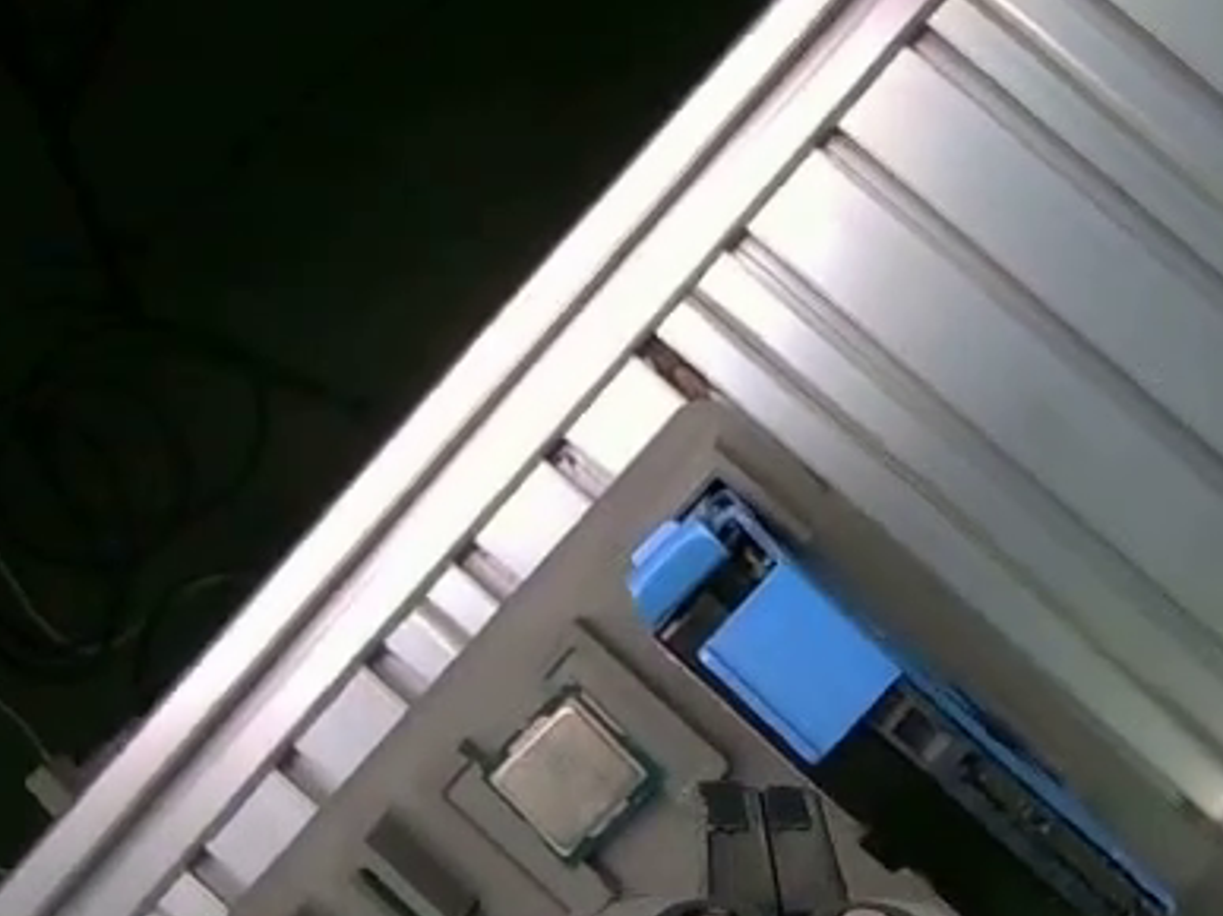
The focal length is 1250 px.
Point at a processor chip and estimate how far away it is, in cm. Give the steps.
Pixel: (567, 772)
Edge pixels: (524, 729), (618, 823)
Apparent size = √((618 − 524)² + (823 − 729)²) = 133 px
True size ≈ 3.6 cm
Depth = focal length × true size / apparent size = 1250 × 3.6 / 133 = 33.8 cm
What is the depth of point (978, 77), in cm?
36.1
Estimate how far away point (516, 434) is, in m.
0.361
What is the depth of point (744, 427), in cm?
35.5
